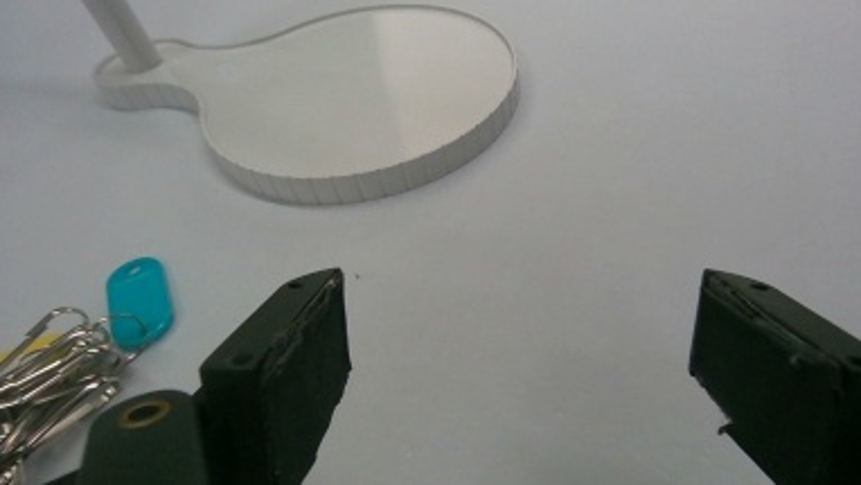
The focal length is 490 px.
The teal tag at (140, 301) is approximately 2.4 centimetres in width.
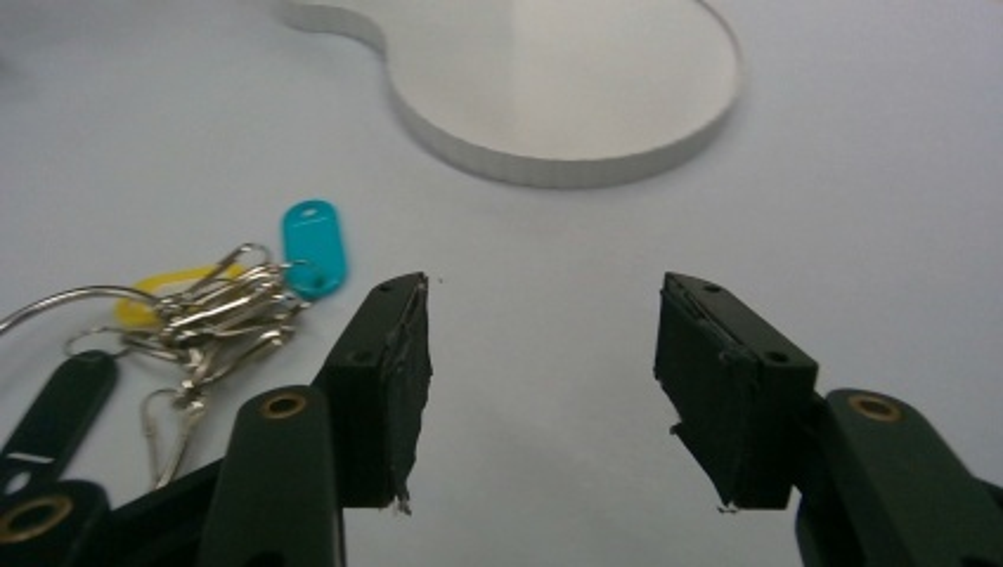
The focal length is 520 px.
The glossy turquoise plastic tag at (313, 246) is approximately 2.3 centimetres in width.
